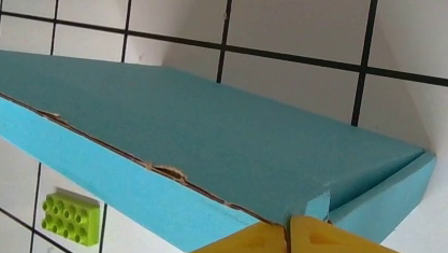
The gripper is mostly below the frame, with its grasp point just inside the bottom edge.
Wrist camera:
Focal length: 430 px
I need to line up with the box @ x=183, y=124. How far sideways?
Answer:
3.6 centimetres left
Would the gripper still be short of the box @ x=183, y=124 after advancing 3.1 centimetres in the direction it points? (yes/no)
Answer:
yes
